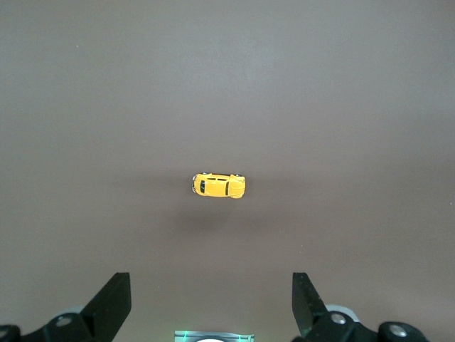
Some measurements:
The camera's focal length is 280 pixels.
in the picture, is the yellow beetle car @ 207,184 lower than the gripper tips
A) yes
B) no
B) no
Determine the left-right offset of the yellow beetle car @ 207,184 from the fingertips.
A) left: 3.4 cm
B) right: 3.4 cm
A) left: 3.4 cm
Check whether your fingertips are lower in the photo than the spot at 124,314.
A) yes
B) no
B) no
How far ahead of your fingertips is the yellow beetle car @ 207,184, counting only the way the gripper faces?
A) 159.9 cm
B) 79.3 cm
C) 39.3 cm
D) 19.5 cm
C) 39.3 cm
